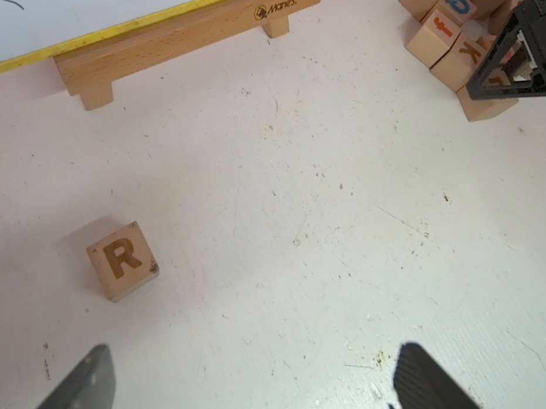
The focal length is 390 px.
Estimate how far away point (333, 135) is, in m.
0.31
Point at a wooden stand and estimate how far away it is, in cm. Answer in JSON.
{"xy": [118, 57], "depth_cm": 23.0}
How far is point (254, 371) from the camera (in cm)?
23.8
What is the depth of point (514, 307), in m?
0.29
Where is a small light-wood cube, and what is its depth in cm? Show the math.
Location: (122, 259)
Edges: (108, 235), (136, 287)
Size in the image = √((136 − 108)² + (287 − 235)²) = 59 px
Actual size ≈ 3.1 cm
Distance = focal length × actual size / size in the image = 390 × 3.1 / 59 = 20.5 cm
